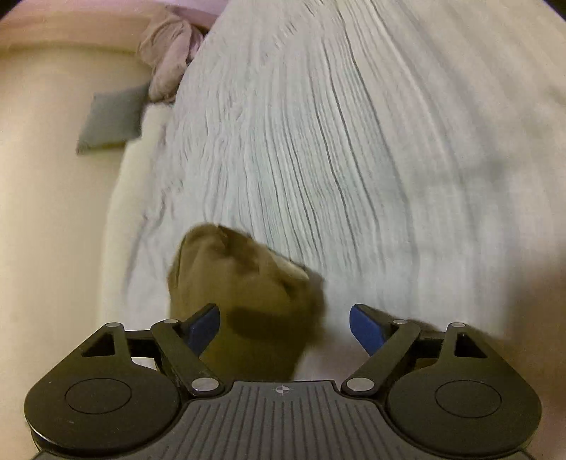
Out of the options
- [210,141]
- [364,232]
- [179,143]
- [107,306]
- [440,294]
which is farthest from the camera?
[107,306]

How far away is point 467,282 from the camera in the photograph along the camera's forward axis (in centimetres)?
9.4

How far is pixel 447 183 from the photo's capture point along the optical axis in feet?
0.353

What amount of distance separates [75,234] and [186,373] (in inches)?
55.07

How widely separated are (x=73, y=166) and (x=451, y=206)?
1574 mm

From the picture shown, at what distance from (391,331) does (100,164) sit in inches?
60.41

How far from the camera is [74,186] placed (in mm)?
1062

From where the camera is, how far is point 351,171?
0.541 ft

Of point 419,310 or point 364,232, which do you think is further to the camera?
point 364,232

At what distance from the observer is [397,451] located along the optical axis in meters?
0.035

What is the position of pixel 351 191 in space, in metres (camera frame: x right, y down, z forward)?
(0.046, -0.035, 0.163)

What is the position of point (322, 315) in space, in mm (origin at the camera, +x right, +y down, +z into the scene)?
(29, 46, 171)

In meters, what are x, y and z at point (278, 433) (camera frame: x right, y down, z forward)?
(0.000, 0.037, 0.042)

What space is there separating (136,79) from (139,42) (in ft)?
0.875

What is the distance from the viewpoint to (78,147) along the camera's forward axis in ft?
3.488

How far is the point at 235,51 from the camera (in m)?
0.455

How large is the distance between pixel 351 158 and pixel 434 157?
6.3cm

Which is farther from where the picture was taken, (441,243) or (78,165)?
(78,165)

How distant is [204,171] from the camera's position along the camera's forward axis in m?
0.477

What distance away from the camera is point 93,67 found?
112.7cm

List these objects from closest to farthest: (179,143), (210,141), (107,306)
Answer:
(210,141), (179,143), (107,306)

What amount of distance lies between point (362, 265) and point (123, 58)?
2019 mm

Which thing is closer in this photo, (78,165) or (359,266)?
(359,266)
